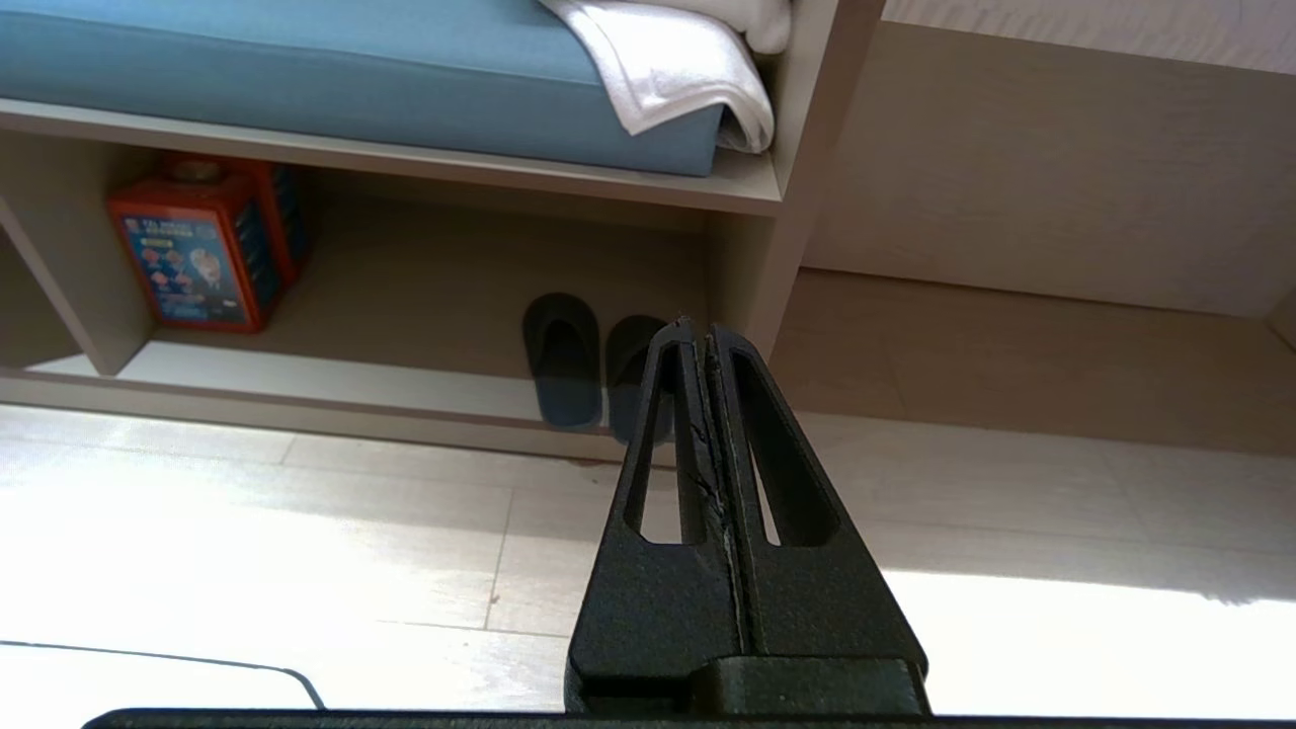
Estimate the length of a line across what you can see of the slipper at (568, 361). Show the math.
Actual span: about 9.7 cm
Endpoints: (530, 363), (599, 360)
Span in pixels = sqrt((599 - 530)^2 + (363 - 360)^2) = 69 px
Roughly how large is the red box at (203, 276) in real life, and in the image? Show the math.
Actual span: about 19.7 cm
Endpoints: (178, 182), (217, 329)
Span in pixels = sqrt((217 - 178)^2 + (329 - 182)^2) = 152 px
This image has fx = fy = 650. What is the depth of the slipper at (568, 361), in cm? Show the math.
Distance from the camera = focal length * actual span / span in pixels = 650 * 9.7 / 69 = 91.4 cm
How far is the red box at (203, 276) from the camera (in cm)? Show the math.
Distance from the camera = focal length * actual span / span in pixels = 650 * 19.7 / 152 = 84.2 cm
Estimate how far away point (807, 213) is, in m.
0.642
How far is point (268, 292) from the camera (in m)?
0.926
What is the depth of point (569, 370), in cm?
91.5
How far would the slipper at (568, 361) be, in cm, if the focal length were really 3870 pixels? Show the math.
Distance from the camera = focal length * actual span / span in pixels = 3870 * 9.7 / 69 = 544.0 cm
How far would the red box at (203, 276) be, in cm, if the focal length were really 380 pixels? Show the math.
Distance from the camera = focal length * actual span / span in pixels = 380 * 19.7 / 152 = 49.2 cm
